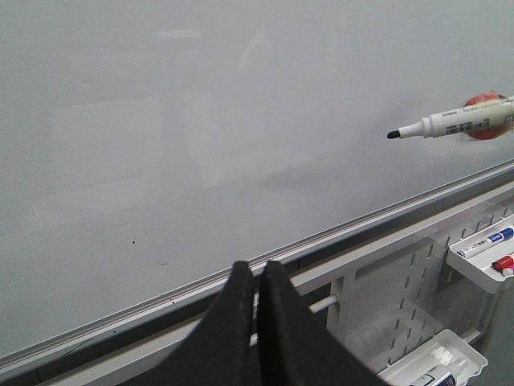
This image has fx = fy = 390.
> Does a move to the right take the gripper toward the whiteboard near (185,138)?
No
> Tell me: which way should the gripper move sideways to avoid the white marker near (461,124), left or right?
Left
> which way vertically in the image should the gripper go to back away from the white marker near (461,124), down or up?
Down
